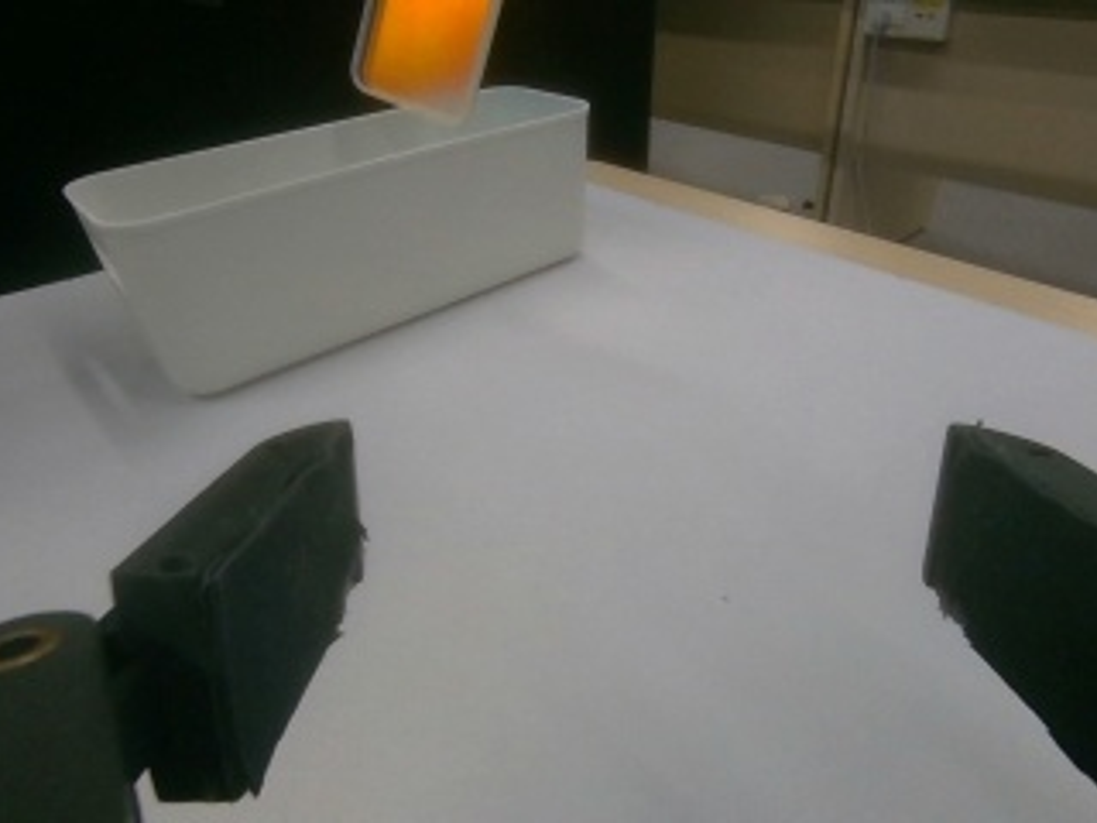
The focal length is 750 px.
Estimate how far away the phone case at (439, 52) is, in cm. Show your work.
Physical size ≈ 7.2 cm
Edge pixels: (357, 36), (485, 62)
Apparent size = √((485 - 357)² + (62 - 36)²) = 131 px
Distance from the camera = focal length × physical size / apparent size = 750 × 7.2 / 131 = 41.2 cm
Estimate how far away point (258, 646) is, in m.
0.071
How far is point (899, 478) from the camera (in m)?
0.301
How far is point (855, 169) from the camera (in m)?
1.777
